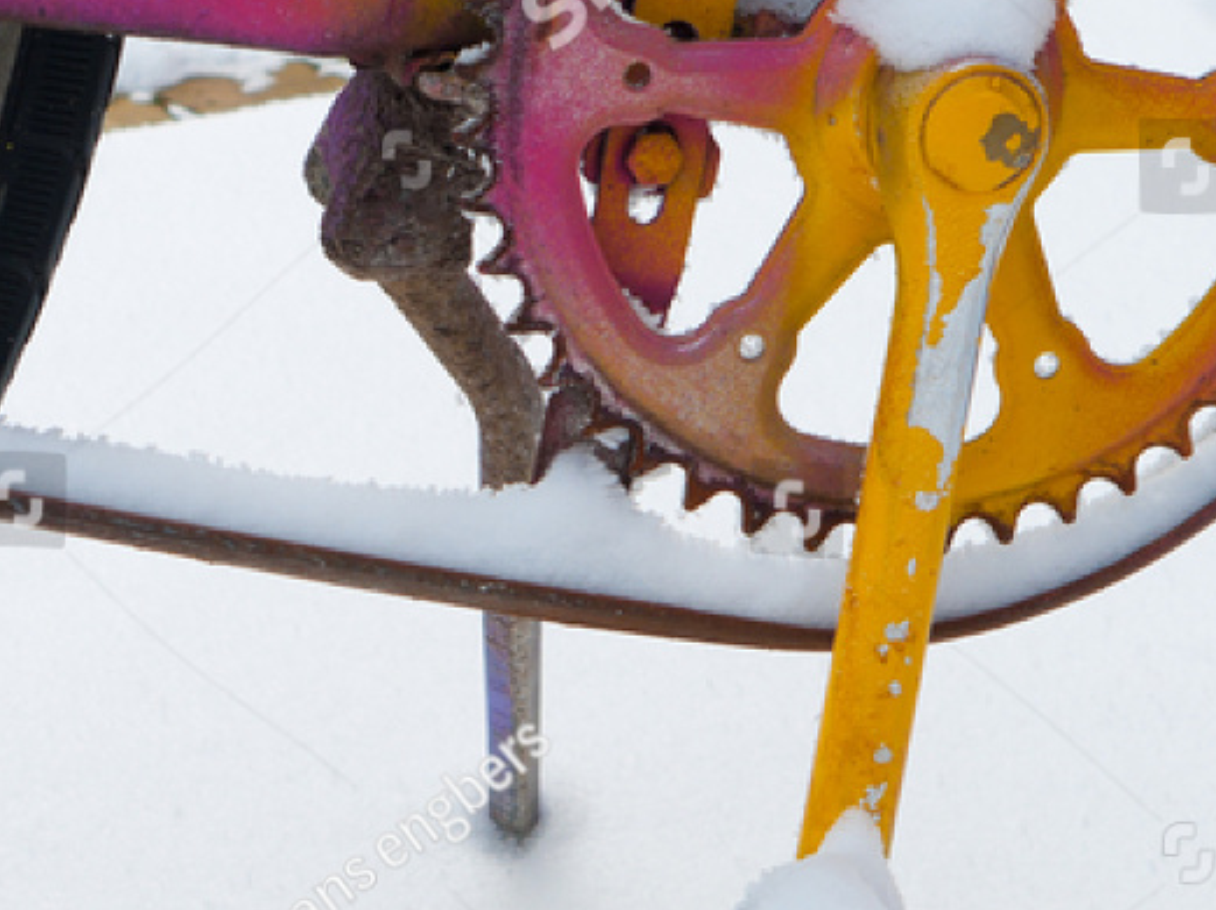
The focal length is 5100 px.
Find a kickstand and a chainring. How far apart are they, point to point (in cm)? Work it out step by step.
Kickstand: pixel (434, 289), depth ≈ 106.3 cm
Chainring: pixel (818, 70), depth ≈ 97.1 cm
Difference across the image ≈ 7.5 cm
Depth difference = 106.3 − 97.1 = 9.2 cm
Distance = √(difference across the image² + depth difference²) = √(7.5² + 9.2²) = 11.9 cm
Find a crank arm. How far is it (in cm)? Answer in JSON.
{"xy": [921, 408], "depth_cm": 96.7}
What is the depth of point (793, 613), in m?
1.01
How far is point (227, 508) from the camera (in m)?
1.00
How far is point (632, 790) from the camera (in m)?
1.25
